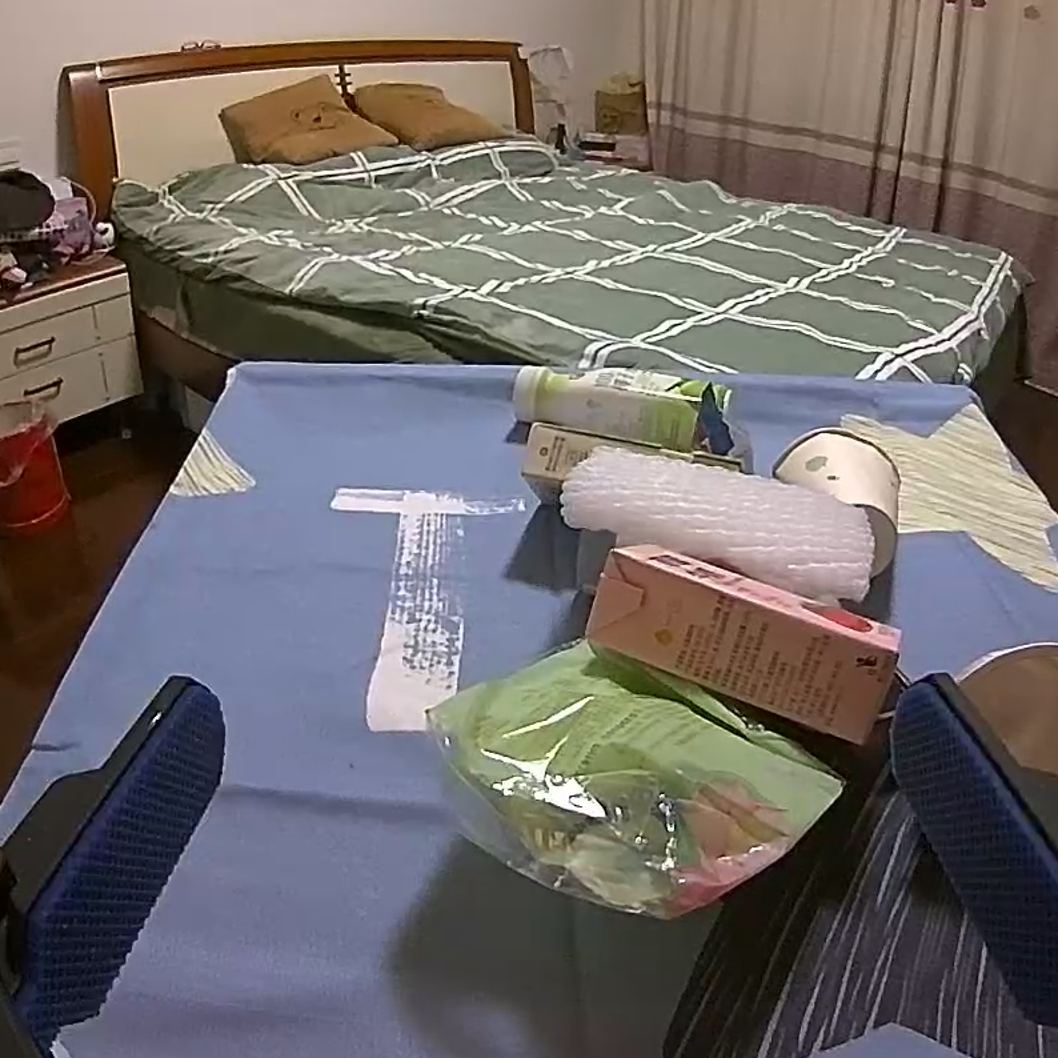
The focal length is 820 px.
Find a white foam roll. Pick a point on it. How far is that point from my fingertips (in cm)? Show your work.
Where the fingertips would meet: pixel (542, 677), depth ≈ 13.1 cm
White foam roll: pixel (721, 540), depth ≈ 36.1 cm
Ahead = object depth − fingertip depth = 36.1 − 13.1 = 23.0 cm
Right of the fingertips ≈ 8.0 cm
Down from the fingertips ≈ 0.0 cm
Straight-line distance = √(ahead² + right² + down²) = √(23.0² + 8.0² + 0.0²) = 24.4 cm
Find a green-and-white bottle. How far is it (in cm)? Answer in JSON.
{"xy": [621, 400], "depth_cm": 55.9}
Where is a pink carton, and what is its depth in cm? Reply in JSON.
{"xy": [748, 660], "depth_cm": 30.3}
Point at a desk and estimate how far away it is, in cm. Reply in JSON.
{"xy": [288, 920], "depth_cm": 25.5}
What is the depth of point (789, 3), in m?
2.965
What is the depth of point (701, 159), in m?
3.463
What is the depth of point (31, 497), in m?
1.666
